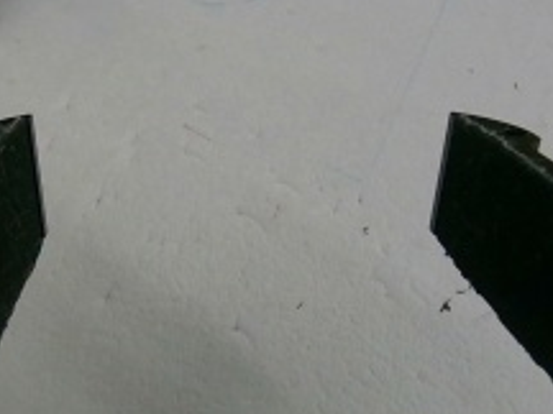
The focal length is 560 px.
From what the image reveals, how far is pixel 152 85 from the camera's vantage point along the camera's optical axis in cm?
20.2

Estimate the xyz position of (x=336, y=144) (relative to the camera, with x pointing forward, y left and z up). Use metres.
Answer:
(0.206, -0.021, 0.023)

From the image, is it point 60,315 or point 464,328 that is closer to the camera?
point 60,315

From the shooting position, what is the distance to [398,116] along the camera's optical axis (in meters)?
0.22

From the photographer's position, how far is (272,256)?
17.4 centimetres

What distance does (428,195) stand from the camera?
202mm

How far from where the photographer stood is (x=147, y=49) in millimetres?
212

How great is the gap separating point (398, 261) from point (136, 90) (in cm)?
10.8

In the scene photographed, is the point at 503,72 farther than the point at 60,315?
Yes

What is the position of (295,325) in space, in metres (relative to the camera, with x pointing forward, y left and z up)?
(0.164, -0.005, -0.034)

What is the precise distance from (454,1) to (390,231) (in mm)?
142

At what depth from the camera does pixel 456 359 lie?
0.558 ft

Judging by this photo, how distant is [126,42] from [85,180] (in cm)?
6.9

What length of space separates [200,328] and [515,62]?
186mm

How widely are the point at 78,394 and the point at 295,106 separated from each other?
0.13 m

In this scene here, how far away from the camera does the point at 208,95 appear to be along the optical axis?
206 millimetres

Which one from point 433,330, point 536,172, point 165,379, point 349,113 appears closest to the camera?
point 536,172

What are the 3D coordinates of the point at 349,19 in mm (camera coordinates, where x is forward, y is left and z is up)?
(248, -31, 83)

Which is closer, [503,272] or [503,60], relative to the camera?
[503,272]

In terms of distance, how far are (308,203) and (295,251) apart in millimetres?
20

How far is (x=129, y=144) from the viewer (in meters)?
0.18

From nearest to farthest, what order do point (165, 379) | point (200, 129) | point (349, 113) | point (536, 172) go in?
point (536, 172)
point (165, 379)
point (200, 129)
point (349, 113)

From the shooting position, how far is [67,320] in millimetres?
148
